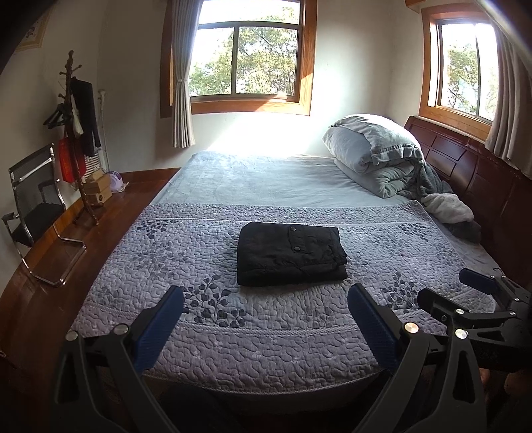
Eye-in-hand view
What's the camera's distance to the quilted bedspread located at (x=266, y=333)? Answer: approx. 17.3 inches
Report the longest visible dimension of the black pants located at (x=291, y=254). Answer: approx. 13.2 inches
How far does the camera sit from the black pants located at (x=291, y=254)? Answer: approx. 22.2 inches
